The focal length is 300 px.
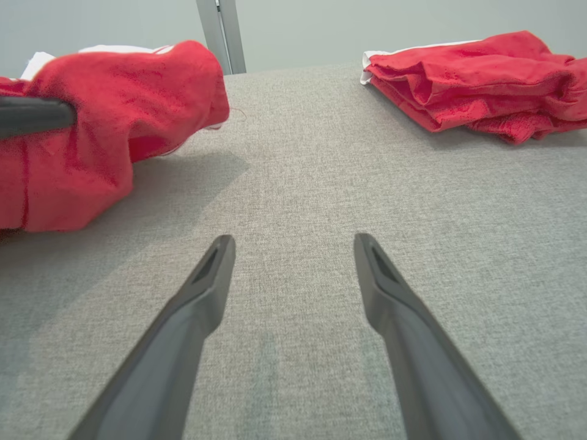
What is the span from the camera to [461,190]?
19.1 centimetres

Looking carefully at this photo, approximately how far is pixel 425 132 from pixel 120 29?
0.600 meters

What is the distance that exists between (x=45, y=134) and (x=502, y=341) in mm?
221

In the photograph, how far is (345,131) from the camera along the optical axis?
0.239m

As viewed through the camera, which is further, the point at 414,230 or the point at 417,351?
the point at 414,230

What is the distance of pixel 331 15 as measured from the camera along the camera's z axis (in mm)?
575

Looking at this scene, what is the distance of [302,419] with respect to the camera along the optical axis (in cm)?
11.6

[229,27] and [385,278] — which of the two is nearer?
[385,278]

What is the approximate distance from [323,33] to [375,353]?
24.96 inches

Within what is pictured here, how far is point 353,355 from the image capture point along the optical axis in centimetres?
13.0

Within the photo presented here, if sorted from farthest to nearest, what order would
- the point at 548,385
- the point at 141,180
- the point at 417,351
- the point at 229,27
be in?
1. the point at 229,27
2. the point at 141,180
3. the point at 548,385
4. the point at 417,351

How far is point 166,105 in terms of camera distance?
156mm

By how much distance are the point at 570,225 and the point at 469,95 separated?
10.1 cm

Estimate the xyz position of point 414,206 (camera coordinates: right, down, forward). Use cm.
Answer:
(7.3, -0.8, 18.3)

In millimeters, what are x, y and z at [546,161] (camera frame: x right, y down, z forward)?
(174, -41, 208)

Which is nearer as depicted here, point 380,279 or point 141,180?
point 380,279

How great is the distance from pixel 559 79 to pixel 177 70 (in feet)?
0.775

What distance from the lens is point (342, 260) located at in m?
0.159

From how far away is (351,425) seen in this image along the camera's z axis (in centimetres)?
11.4

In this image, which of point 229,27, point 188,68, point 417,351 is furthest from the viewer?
point 229,27

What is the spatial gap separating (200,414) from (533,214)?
0.204 metres

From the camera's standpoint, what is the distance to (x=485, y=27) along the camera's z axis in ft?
2.020

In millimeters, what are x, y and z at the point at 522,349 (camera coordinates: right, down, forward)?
(99, 56, 131)
